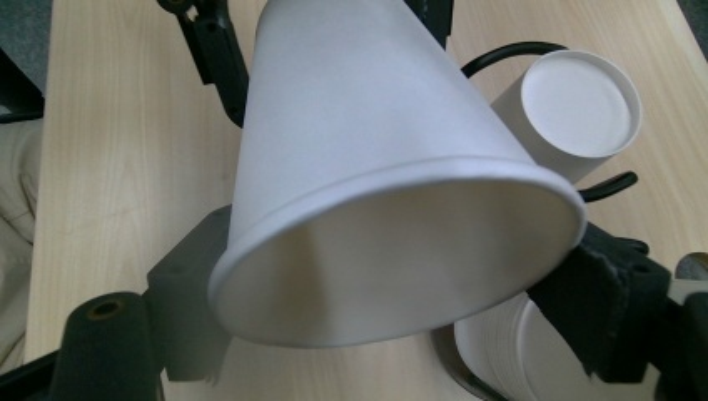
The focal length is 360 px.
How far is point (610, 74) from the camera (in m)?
0.169
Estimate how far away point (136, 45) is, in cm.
33.1
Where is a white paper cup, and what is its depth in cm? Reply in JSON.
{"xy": [568, 107], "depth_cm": 16.3}
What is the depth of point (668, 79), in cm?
33.6
